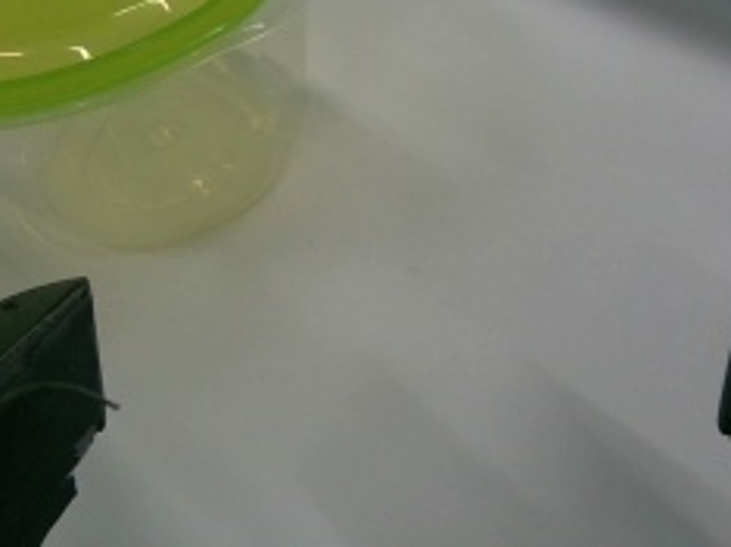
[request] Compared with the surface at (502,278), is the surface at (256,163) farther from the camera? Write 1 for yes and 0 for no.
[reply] 1
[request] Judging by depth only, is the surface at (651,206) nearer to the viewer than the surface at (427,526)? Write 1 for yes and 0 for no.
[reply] 0
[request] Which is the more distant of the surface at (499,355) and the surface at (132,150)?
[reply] The surface at (132,150)
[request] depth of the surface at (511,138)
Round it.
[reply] Approx. 7 inches
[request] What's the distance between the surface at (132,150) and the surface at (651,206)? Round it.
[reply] Approx. 5 inches
